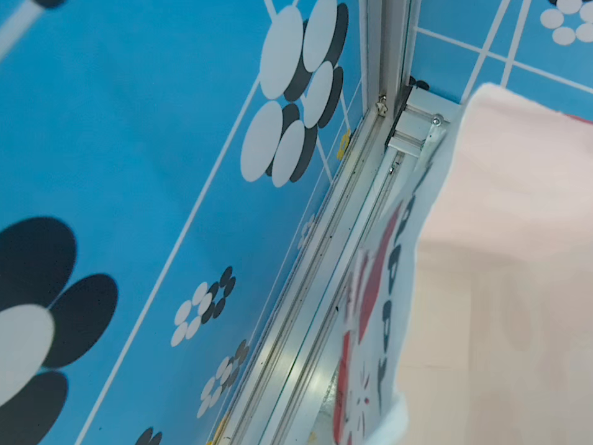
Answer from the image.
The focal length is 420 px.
- the depth at point 358,216?
- 0.396 meters
- From the camera's point of view, which is nearer: point 217,388 or point 208,35?
- point 208,35
- Who is nearer to the camera, point 110,172 or point 320,356?
- point 110,172
